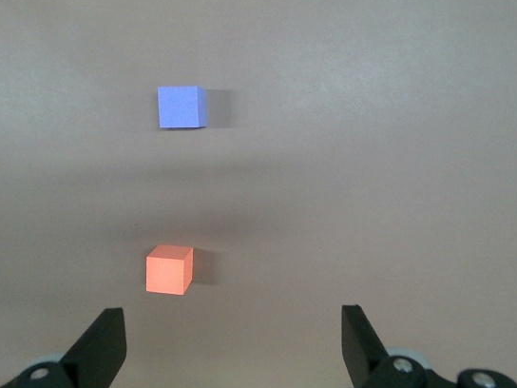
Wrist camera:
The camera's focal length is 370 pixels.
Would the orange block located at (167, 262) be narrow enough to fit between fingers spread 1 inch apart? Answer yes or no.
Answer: No.
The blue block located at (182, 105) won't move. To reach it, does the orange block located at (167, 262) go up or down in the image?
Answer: up
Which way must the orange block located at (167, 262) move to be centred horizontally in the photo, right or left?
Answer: right
